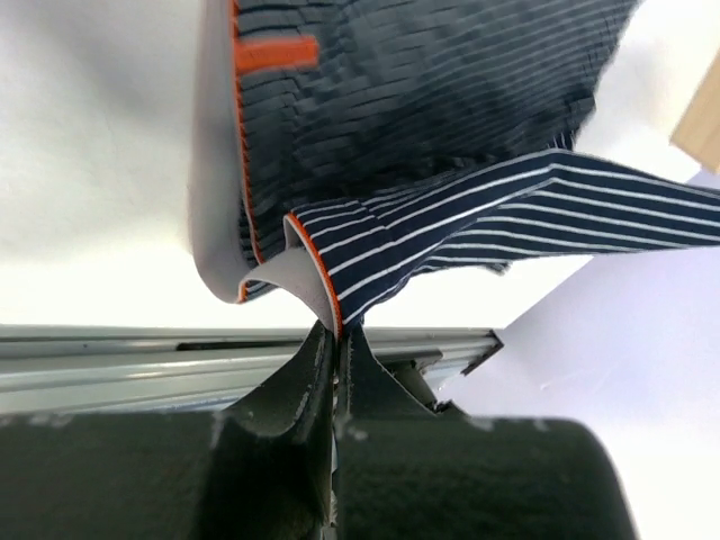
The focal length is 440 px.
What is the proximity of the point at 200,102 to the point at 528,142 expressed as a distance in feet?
0.692

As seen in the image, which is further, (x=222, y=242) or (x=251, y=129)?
(x=222, y=242)

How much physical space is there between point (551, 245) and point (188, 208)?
177 millimetres

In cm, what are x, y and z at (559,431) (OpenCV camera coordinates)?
(1.5, 1.2, 3.3)

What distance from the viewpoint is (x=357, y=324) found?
136 mm

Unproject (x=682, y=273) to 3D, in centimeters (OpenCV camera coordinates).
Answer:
(48.0, -0.2, 64.6)

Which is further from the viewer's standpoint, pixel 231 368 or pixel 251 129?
pixel 231 368

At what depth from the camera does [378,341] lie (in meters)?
0.468

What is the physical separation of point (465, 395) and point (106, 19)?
80.8cm

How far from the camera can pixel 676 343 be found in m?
0.643

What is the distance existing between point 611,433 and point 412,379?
373 millimetres

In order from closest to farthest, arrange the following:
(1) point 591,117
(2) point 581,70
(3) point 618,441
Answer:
(2) point 581,70, (1) point 591,117, (3) point 618,441

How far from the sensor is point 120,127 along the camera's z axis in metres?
0.152

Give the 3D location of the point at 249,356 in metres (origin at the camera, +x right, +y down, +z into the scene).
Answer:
(-0.084, 0.063, 0.342)

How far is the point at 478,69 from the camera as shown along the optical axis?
213mm

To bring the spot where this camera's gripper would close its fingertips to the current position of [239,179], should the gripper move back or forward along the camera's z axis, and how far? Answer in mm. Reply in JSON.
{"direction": "forward", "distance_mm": 46}

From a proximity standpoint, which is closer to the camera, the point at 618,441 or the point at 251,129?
the point at 251,129

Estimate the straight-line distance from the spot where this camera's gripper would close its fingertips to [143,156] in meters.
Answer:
0.098

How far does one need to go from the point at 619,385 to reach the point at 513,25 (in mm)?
649

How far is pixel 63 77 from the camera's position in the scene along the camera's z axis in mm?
131

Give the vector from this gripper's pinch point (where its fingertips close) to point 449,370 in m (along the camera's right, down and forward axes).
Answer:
(0.164, 0.149, 0.619)

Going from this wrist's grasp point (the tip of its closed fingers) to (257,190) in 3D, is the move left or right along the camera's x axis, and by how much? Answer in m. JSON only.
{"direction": "left", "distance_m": 0.040}

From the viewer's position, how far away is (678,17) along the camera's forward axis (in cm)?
27.2

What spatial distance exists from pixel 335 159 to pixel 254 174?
1.60 inches

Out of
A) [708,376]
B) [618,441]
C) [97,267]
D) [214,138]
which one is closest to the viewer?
[214,138]

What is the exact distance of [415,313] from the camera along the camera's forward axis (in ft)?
1.477

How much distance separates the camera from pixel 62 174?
0.504 ft
